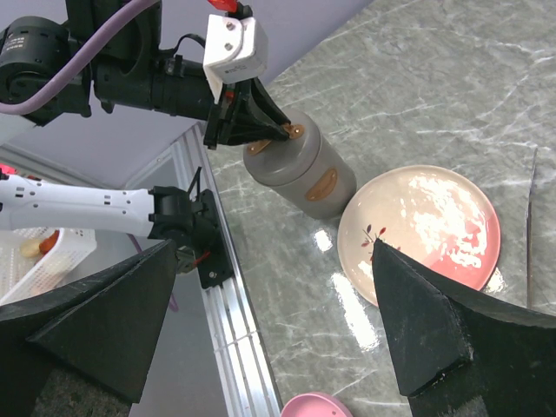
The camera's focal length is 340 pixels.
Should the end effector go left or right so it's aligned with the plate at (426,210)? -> right
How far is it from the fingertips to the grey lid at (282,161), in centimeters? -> 28.6cm
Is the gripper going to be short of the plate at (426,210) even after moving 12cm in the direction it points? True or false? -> true
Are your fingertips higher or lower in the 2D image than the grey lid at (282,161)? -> lower
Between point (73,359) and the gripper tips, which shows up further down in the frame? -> point (73,359)
